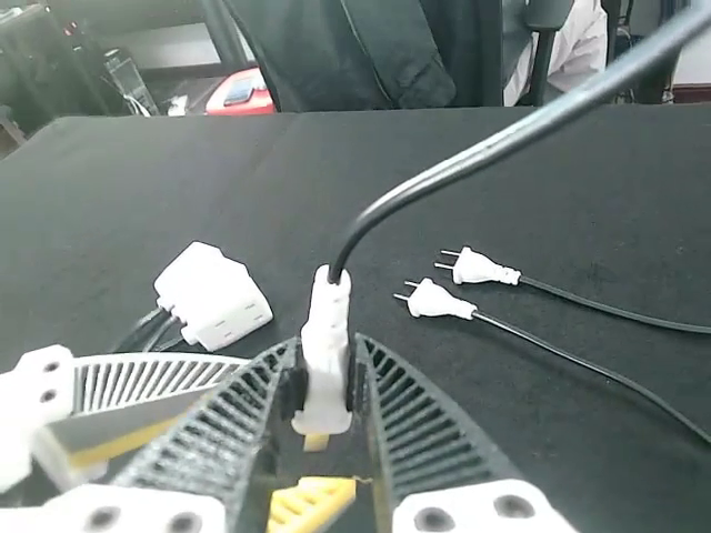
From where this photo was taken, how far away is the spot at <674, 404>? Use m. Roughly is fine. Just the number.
0.23
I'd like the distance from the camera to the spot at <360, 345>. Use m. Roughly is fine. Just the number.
0.12
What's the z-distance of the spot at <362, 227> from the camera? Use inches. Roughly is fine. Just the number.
4
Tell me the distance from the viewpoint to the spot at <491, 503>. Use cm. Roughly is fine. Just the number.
7
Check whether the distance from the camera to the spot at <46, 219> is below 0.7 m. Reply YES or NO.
YES
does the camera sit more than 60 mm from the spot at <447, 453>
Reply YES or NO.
YES
